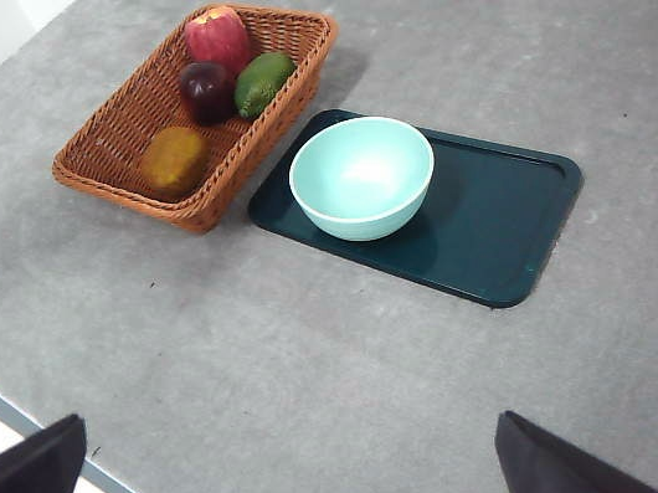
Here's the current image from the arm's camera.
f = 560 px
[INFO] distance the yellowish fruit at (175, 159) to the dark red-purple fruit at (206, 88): 10 cm
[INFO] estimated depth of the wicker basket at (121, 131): 60 cm
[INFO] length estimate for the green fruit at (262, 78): 7 cm
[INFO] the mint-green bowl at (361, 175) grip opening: 12 cm
